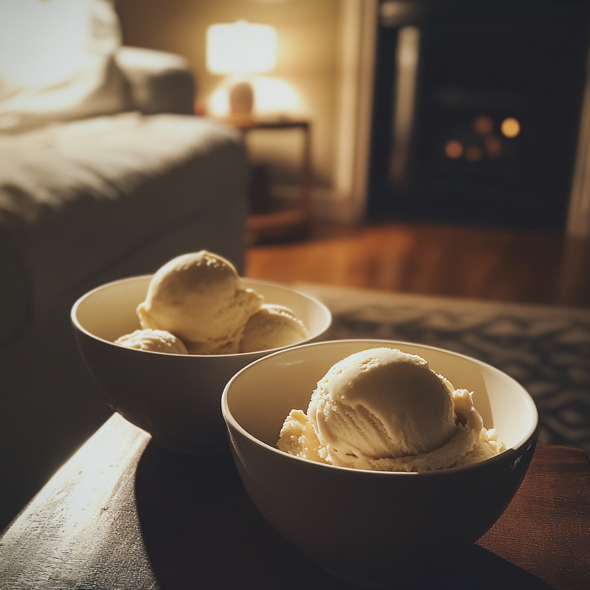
(1) Is the spot at pixel (281, 372) at less than 100 cm from the camera? Reply YES or NO.
Solution: YES
(2) Determine the distance from the second white ceramic bowl at (363, 498) to the white ceramic bowl at (170, 376). No need to be exact. Tell me briefly.
Solution: About 15 cm apart.
(3) How far would I have to move to get from the spot at pixel (215, 502) to the spot at pixel (298, 446) in a straight line? No need to be exact. Tell me briefly.
Solution: 6 cm
